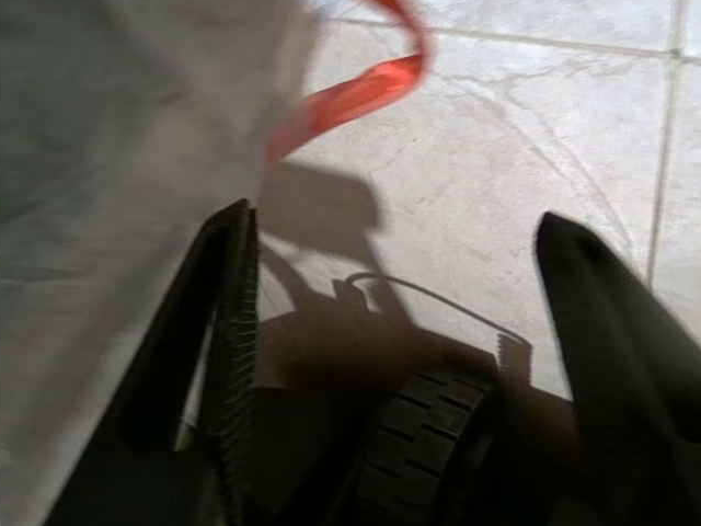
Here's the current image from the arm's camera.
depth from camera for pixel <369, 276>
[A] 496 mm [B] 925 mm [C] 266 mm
[A]

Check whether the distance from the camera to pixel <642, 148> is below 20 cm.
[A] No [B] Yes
[A]

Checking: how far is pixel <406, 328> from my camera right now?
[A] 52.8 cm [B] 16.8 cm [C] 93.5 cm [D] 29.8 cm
[A]

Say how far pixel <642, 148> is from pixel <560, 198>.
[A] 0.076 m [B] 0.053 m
[B]

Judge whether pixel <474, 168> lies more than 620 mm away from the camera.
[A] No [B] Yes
[A]

